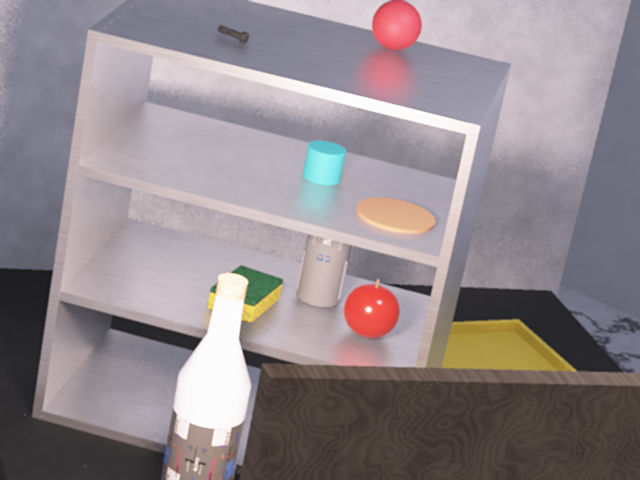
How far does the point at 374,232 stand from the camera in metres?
2.22

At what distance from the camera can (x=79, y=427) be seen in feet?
7.73

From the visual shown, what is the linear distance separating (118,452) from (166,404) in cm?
12.3

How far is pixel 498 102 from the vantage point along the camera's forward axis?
2.31m

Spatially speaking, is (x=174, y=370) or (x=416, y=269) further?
(x=416, y=269)

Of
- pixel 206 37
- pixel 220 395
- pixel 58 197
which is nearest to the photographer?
pixel 220 395

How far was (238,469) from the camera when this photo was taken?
91.73 inches

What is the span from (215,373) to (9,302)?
24.44 inches

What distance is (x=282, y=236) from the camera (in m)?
2.83

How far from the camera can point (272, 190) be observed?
7.479ft

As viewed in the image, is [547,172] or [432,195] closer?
[432,195]

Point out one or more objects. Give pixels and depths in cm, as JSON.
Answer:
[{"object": "bottle", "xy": [211, 396], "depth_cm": 208.8}, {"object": "bolt", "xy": [234, 33], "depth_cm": 224.4}]

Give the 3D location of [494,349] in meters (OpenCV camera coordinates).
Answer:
(0.236, 0.148, 2.766)

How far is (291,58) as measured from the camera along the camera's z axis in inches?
87.60

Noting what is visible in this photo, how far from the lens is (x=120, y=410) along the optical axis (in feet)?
7.86

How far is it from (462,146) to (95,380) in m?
0.69

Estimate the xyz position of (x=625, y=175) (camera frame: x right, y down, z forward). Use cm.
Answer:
(69.9, -14.8, 468.3)

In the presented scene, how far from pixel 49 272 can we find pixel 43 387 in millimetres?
413
